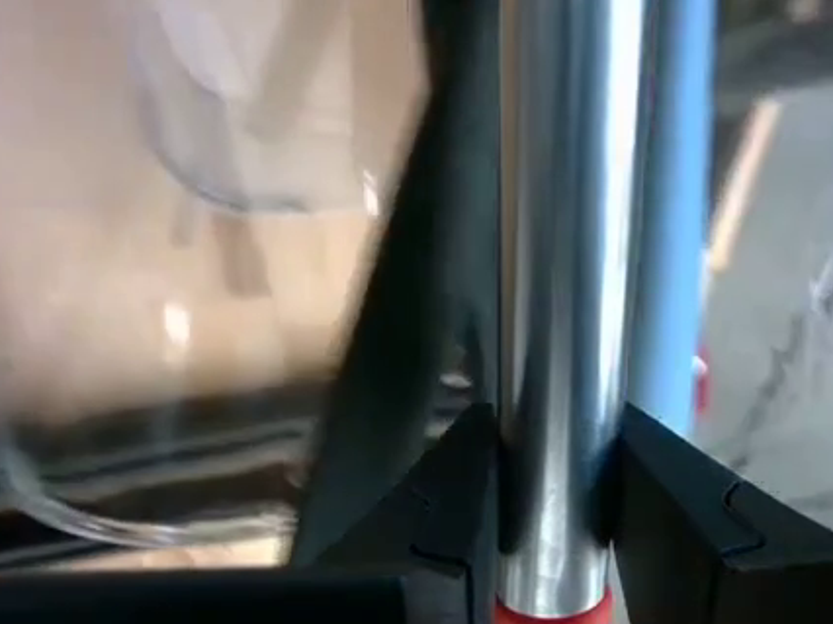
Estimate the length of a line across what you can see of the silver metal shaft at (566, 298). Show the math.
Physical size ≈ 1.6 cm
Edges: (504, 296), (629, 300)
Size in pixels = sqrt((629 - 504)^2 + (300 - 296)^2) = 125 px
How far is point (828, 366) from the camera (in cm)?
169.0
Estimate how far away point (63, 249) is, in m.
0.196
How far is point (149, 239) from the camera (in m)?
0.201
